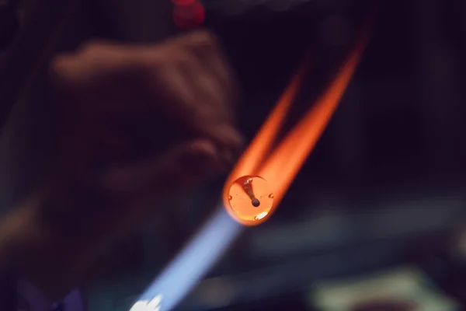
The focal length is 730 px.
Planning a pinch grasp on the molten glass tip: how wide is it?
2.0 centimetres.

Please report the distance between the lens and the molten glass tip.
30.7 centimetres.

